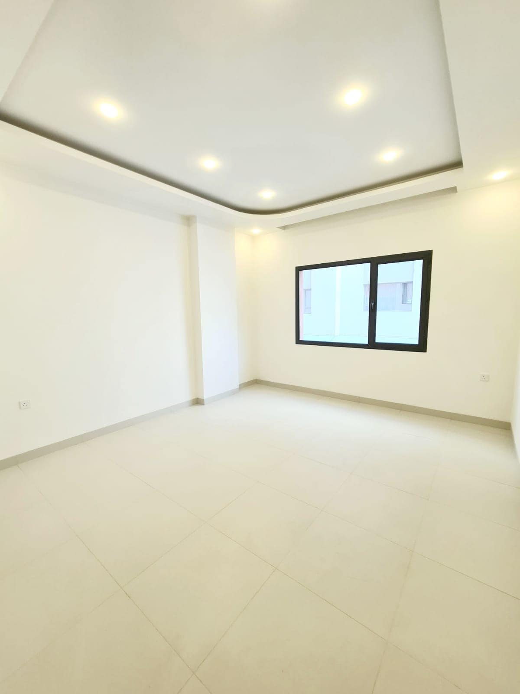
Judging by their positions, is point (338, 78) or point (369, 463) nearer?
point (338, 78)

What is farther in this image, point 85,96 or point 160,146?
point 160,146

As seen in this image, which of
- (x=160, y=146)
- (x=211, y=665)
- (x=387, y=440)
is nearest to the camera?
(x=211, y=665)

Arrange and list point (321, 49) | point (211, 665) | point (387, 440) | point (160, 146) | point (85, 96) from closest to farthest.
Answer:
point (211, 665), point (321, 49), point (85, 96), point (160, 146), point (387, 440)

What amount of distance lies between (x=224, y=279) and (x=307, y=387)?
90.9 inches

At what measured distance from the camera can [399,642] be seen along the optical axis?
3.91ft

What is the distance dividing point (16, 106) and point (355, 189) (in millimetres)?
3340

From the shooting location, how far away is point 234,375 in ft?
16.0

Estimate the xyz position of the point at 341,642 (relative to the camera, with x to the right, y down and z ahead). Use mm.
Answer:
(351, 1274, 1195)

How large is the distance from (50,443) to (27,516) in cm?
106

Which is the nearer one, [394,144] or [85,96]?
[85,96]

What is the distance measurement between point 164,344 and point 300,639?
336 cm

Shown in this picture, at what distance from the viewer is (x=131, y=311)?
3490mm

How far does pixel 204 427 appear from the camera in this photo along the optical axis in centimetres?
348

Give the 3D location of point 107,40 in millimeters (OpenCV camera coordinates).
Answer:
(-836, -1674, 1517)

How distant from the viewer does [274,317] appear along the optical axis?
16.6 ft

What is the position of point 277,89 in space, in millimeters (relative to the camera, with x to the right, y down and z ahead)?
(121, -1725, 1858)

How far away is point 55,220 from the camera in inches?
111

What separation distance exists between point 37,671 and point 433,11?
347 centimetres

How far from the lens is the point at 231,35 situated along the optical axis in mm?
1488

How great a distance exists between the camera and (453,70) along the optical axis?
1578 millimetres

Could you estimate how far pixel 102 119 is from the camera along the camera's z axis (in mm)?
2113

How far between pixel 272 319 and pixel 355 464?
3057 millimetres
